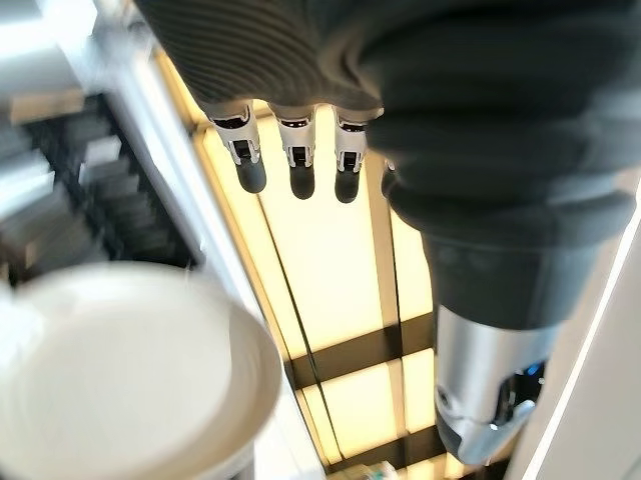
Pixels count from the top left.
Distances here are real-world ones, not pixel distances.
* **distance from the spot at pixel (x=107, y=335) to the spot at pixel (x=186, y=455):** 0.11 m.
* **distance camera to the spot at pixel (x=328, y=70):** 0.06 m.
* **dist the spot at pixel (x=242, y=114) to the spot at pixel (x=449, y=376):** 0.12 m.
